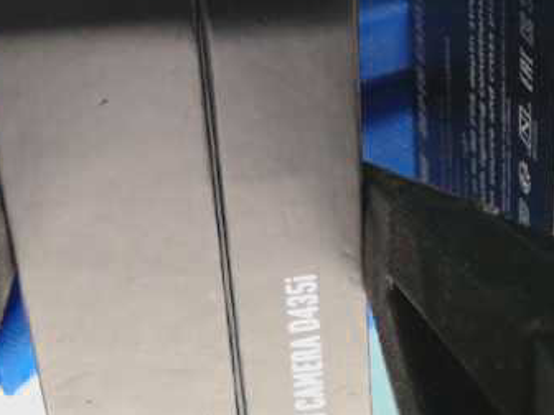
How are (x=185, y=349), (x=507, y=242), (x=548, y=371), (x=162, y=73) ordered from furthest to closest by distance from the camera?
(x=185, y=349), (x=162, y=73), (x=507, y=242), (x=548, y=371)

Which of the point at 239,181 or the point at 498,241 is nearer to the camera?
the point at 498,241

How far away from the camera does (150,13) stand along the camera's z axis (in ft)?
0.47

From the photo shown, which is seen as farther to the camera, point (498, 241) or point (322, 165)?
point (322, 165)

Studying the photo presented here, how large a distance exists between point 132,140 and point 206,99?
0.01 m

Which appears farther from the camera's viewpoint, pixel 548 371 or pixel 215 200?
pixel 215 200

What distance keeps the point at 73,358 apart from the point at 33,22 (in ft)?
0.19

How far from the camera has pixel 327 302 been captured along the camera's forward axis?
0.17 meters

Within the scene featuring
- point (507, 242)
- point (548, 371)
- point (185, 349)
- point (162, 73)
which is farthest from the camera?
point (185, 349)

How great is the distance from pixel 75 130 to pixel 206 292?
1.33 inches

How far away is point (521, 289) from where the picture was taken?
0.11 meters

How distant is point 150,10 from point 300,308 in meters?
0.05

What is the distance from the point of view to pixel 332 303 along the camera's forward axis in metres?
0.17

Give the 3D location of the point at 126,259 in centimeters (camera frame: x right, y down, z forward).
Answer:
(-2.3, 0.8, 16.1)

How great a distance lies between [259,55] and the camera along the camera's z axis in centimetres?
14.6

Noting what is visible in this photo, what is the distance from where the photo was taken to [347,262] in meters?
0.16

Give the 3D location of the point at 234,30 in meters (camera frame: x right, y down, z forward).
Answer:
(-0.006, -0.024, 0.144)

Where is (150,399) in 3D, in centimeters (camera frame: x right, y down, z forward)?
(-2.1, 3.2, 17.4)

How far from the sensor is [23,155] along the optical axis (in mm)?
151

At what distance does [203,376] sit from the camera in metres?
0.17

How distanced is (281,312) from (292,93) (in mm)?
37

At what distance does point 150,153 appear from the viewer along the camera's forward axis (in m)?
0.15
